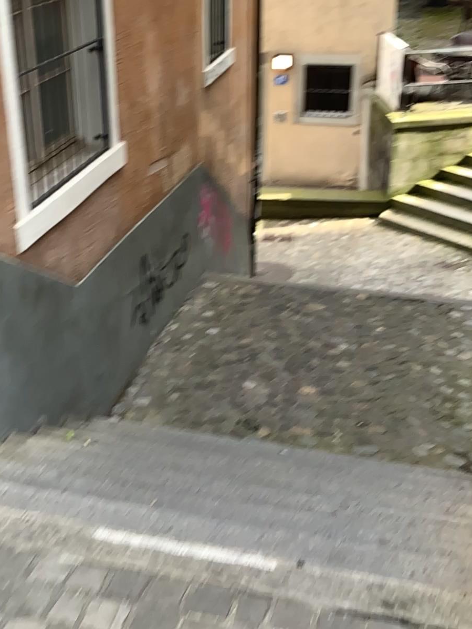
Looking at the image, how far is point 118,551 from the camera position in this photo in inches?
90.3

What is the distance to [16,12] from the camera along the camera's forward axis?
3.49 metres

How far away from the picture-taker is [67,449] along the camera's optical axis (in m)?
3.75

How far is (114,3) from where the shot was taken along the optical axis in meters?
4.59

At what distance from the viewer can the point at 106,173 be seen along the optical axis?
4834 mm

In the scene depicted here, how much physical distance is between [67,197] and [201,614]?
275 cm

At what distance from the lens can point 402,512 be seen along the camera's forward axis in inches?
129

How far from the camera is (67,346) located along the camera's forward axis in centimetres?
452

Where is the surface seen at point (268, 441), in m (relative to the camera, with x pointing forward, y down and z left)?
(4.80, 0.71, -0.18)

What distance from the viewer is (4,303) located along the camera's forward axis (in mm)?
3686

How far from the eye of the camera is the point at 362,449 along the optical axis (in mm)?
4775

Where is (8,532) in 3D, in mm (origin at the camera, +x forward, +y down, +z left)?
(2330, 592, 623)

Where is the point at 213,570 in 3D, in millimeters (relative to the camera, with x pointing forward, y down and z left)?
(2209, 654, 60)
